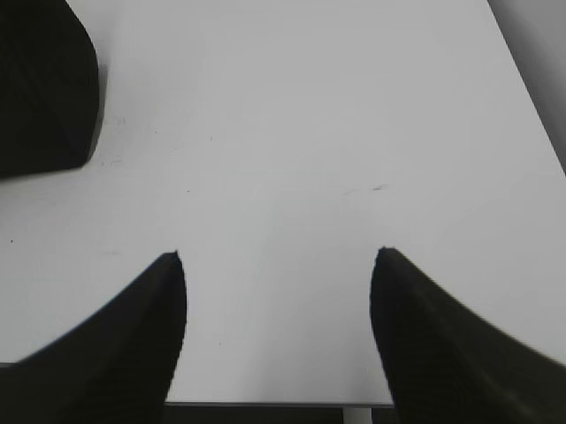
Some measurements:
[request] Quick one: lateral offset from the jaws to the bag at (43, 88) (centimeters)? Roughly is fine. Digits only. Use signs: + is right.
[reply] -19
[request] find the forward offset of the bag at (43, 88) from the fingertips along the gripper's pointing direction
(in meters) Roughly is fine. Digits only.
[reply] 0.26
